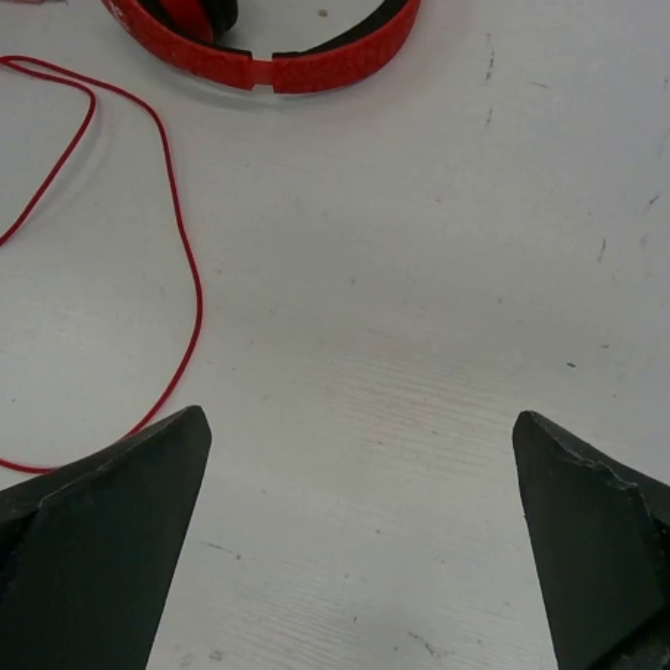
What advance is still needed to bring the fingertips level with the headphones near x=182, y=30, in centimeters? Reply in plain English. Answer: That'd be 26.5 centimeters.
For alignment with the headphones near x=182, y=30, what lateral step should the arm take, in centimeters? Reply in plain English. Answer: Approximately 10.9 centimeters to the left.
